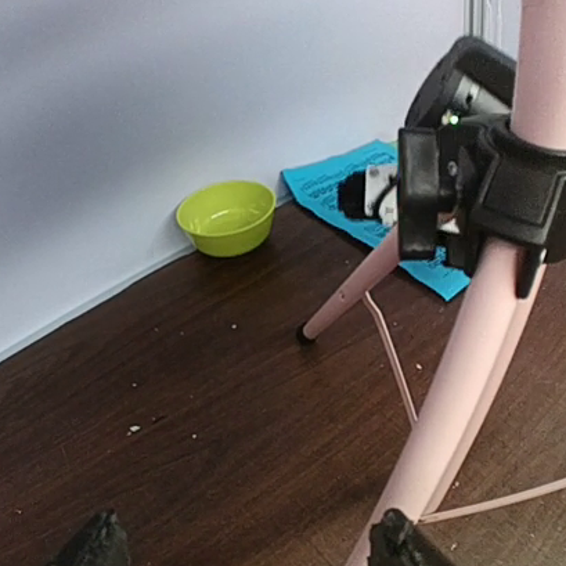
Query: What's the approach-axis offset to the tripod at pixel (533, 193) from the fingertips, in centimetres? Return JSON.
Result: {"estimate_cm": 2.6}
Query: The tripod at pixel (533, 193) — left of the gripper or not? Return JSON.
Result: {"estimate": false}
